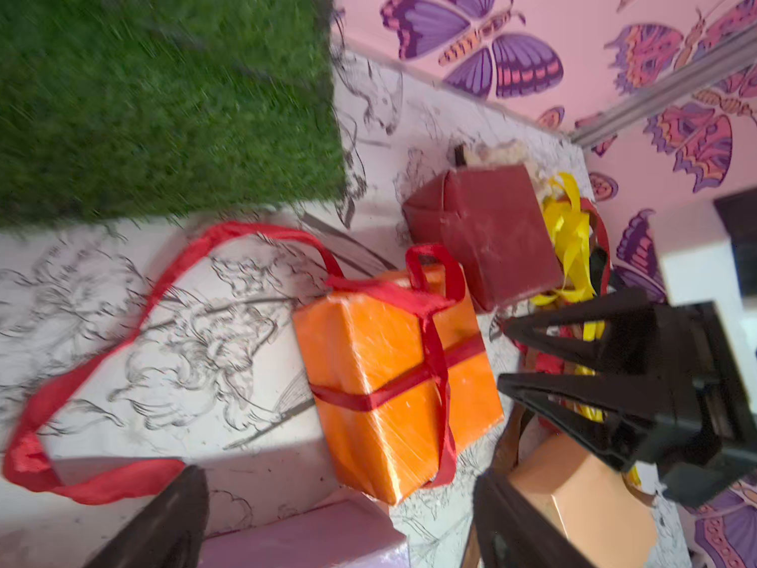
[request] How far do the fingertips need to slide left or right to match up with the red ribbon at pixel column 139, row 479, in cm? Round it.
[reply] left: 13cm
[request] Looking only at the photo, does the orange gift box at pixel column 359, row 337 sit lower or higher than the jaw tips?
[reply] higher
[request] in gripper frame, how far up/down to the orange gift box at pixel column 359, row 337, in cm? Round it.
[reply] down: 4cm
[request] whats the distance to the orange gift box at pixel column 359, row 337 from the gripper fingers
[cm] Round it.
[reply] around 13cm
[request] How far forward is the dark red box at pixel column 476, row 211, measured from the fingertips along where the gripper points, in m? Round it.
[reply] around 0.26m
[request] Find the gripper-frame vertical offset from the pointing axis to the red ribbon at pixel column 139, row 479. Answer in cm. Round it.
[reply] down: 11cm
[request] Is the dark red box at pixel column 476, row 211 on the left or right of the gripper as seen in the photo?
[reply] right
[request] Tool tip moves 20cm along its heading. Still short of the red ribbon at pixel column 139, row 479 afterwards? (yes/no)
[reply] no
